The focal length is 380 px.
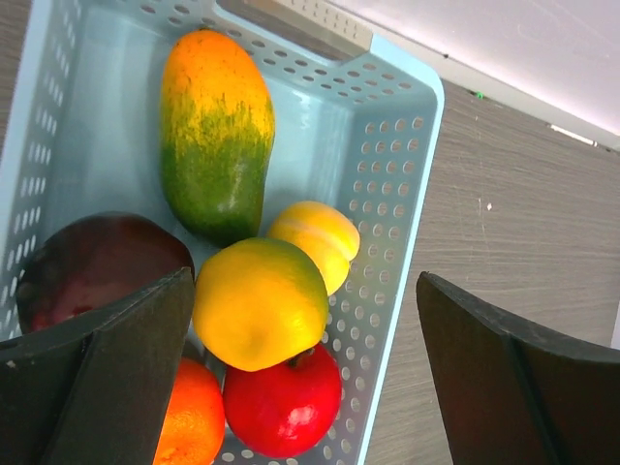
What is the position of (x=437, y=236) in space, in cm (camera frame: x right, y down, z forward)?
(12.6, 0.3, 37.7)

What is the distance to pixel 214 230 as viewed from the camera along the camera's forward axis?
8.32 inches

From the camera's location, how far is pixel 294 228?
23.7 cm

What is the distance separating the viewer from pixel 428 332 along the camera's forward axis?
134 mm

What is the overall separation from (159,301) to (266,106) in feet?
0.44

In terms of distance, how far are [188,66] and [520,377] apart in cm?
19.0

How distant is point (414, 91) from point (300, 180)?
0.327 ft

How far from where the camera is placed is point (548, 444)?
2.78 inches

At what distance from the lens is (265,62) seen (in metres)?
0.24

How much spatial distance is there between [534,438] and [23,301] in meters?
0.18

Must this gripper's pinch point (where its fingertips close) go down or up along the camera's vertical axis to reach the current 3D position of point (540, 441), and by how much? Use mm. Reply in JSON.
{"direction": "down", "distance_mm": 23}

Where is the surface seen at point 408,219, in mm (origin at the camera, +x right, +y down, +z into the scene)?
(62, -9, 242)

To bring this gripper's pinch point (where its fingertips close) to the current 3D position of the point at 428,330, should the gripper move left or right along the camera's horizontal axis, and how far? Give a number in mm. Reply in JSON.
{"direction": "right", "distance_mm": 44}

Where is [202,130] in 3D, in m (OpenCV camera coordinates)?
(-0.055, -0.053, 0.192)

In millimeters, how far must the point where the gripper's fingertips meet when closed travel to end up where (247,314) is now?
48

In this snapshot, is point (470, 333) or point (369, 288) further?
point (369, 288)

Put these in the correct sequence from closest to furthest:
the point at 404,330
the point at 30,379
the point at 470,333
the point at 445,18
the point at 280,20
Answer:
the point at 30,379, the point at 470,333, the point at 280,20, the point at 445,18, the point at 404,330

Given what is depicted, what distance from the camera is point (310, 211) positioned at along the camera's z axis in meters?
0.24

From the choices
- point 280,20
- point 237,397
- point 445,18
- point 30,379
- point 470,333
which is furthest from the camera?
point 445,18

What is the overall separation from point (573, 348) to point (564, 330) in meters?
0.57

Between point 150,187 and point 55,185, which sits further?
point 150,187

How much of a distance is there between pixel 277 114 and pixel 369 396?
0.659ft

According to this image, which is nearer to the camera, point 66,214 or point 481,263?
point 66,214

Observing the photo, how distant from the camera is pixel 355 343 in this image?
26.5 cm

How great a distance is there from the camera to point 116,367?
0.291 feet

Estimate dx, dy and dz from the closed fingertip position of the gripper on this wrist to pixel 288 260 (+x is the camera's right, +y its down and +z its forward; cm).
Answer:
(-0.9, -0.4, 4.5)

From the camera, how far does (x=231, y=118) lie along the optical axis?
19.6 cm
